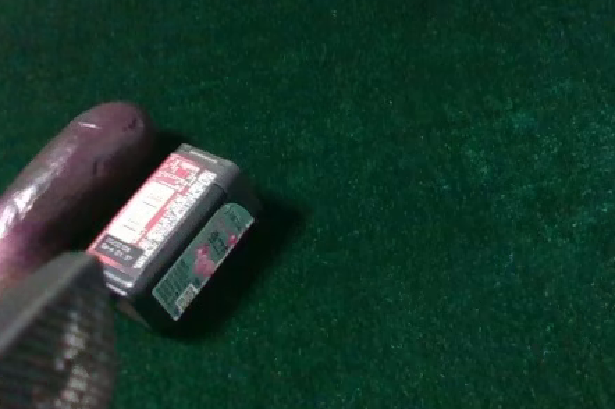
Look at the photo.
**I need the length of the box. Tell me briefly.**
From one end to the other, the box is roughly 3.2 inches.

**Range to the eggplant? Tell me briefly.**
The eggplant sits 16.8 inches from the camera.

**width of the box? Tell me briefly.**
The true width of the box is 2.2 inches.

